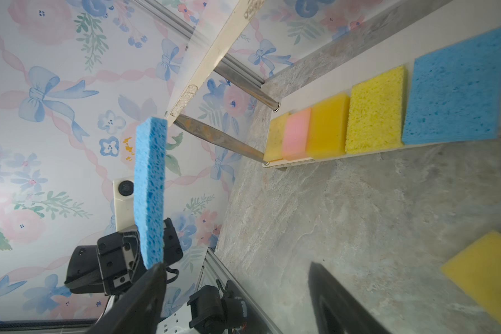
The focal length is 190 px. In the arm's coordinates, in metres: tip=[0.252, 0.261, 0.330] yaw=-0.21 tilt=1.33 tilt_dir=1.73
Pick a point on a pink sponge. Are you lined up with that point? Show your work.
Pink sponge: at (296, 128)
Where the gripper would land if it went straight down: (439, 302)
Error right in the image ≈ -0.064 m
Error up in the image ≈ 0.303 m
Image right, in the arm's axes = (cos(yaw), sin(yaw)) = (cos(-0.21), sin(-0.21)) = (0.978, -0.208)
Image up, in the arm's axes = (-sin(yaw), cos(yaw)) = (0.208, 0.978)
Move = error right * image right + error up * image up = -0.064 * (0.978, -0.208) + 0.303 * (0.208, 0.978) = (0.000, 0.310) m
New position = tip + move = (0.252, 0.261) + (0.000, 0.310) = (0.252, 0.571) m
Distance to move = sqrt(0.000^2 + 0.310^2) = 0.310 m
Lined up (within 0.02 m)? 0.310 >= 0.02, so no
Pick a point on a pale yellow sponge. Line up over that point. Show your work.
Pale yellow sponge: at (274, 144)
Where the gripper would land if it went straight down: (439, 302)
Error right in the image ≈ -0.139 m
Error up in the image ≈ 0.323 m
Image right, in the arm's axes = (cos(yaw), sin(yaw)) = (cos(-0.21), sin(-0.21)) = (0.978, -0.208)
Image up, in the arm's axes = (-sin(yaw), cos(yaw)) = (0.208, 0.978)
Move = error right * image right + error up * image up = -0.139 * (0.978, -0.208) + 0.323 * (0.208, 0.978) = (-0.069, 0.345) m
New position = tip + move = (0.252, 0.261) + (-0.069, 0.345) = (0.183, 0.606) m
Distance to move = sqrt((-0.069)^2 + 0.345^2) = 0.352 m
Lined up before moving (within 0.02 m)? 0.352 >= 0.02, so no
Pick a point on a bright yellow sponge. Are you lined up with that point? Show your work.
Bright yellow sponge: at (376, 103)
Where the gripper would land if it went straight down: (439, 302)
Error right in the image ≈ 0.073 m (as if seen from straight overhead; perspective puts the point's pixel left of the landing spot)
Error up in the image ≈ 0.238 m
Image right, in the arm's axes = (cos(yaw), sin(yaw)) = (cos(-0.21), sin(-0.21)) = (0.978, -0.208)
Image up, in the arm's axes = (-sin(yaw), cos(yaw)) = (0.208, 0.978)
Move = error right * image right + error up * image up = 0.073 * (0.978, -0.208) + 0.238 * (0.208, 0.978) = (0.121, 0.218) m
New position = tip + move = (0.252, 0.261) + (0.121, 0.218) = (0.373, 0.479) m
Distance to move = sqrt(0.121^2 + 0.218^2) = 0.249 m
Lined up (within 0.02 m)? 0.249 >= 0.02, so no
